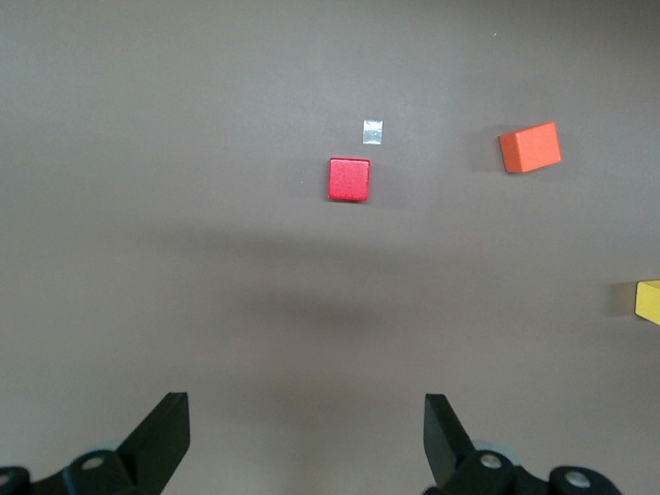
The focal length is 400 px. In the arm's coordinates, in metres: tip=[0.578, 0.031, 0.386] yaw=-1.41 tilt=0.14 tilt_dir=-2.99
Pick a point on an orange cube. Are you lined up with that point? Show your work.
Orange cube: pixel (530, 149)
Going straight down, the gripper lands at: (325, 232)
Gap right in the image ≈ 0.250 m
Gap up in the image ≈ 0.106 m
Image right, in the arm's axes = (cos(yaw), sin(yaw)) = (cos(-1.41), sin(-1.41)) = (0.160, -0.987)
Image up, in the arm's axes = (-sin(yaw), cos(yaw)) = (0.987, 0.160)
Move = gap right × image right + gap up × image up = 0.250 × (0.160, -0.987) + 0.106 × (0.987, 0.160) = (0.145, -0.230) m
New position = tip + move = (0.578, 0.031) + (0.145, -0.230) = (0.723, -0.199) m
Distance to move = √(0.145² + (-0.230)²) = 0.272 m
Lined up (within 0.02 m)? 0.272 ≥ 0.02, so no
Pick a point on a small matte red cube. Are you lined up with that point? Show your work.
Small matte red cube: pixel (349, 172)
Going straight down, the gripper lands at: (325, 232)
Gap right in the image ≈ 0.030 m
Gap up in the image ≈ 0.081 m
Image right, in the arm's axes = (cos(yaw), sin(yaw)) = (cos(-1.41), sin(-1.41)) = (0.160, -0.987)
Image up, in the arm's axes = (-sin(yaw), cos(yaw)) = (0.987, 0.160)
Move = gap right × image right + gap up × image up = 0.030 × (0.160, -0.987) + 0.081 × (0.987, 0.160) = (0.085, -0.017) m
New position = tip + move = (0.578, 0.031) + (0.085, -0.017) = (0.663, 0.014) m
Distance to move = √(0.085² + (-0.017)²) = 0.087 m
Lined up (within 0.02 m)? 0.087 ≥ 0.02, so no
